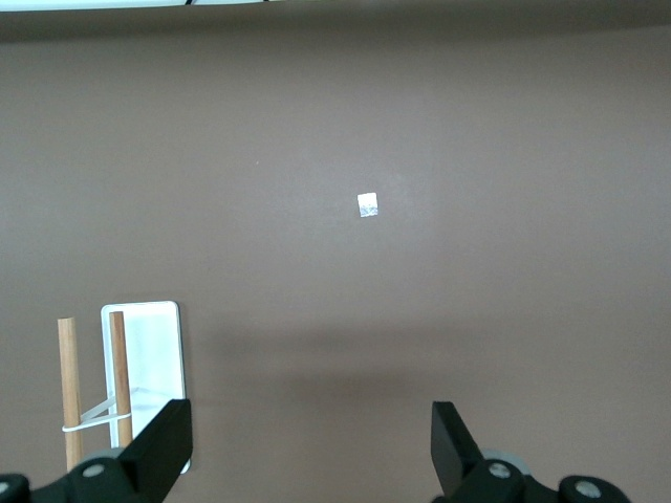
Point to the plain brown table cover, then give the depth in centimeters.
(420, 126), 55.2 centimeters

From the camera, how far is the small flat white rectangular tray, in centimeters? Leave out the unit.
56.2

Locate a tiny white square scrap and estimate the distance from the camera (centimeters).
(368, 206), 55.5 centimeters

What is the distance between the camera and point (365, 179), in centimeters? Leave out the unit.
55.4

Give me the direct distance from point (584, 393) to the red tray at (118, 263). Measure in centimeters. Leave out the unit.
No red tray in this image.

